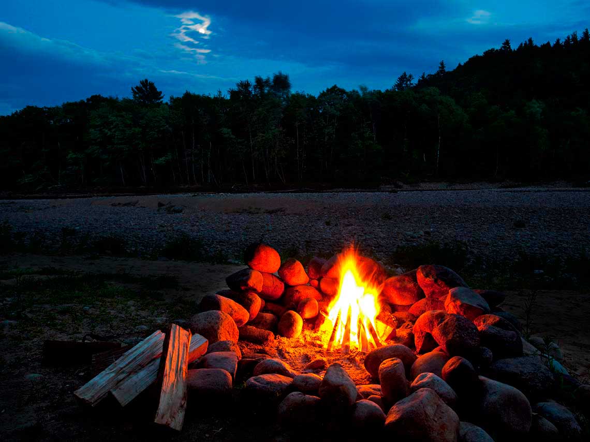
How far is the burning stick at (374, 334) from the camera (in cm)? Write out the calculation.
Endpoints: (367, 321), (379, 347)
Actual span ≈ 36.3 cm
Span in the image = √((379 − 367)² + (347 − 321)²) = 29 px
Focal length ≈ 390 px
Distance = focal length × actual span ÷ span in the image = 390 × 36.3 ÷ 29 = 488.2 cm
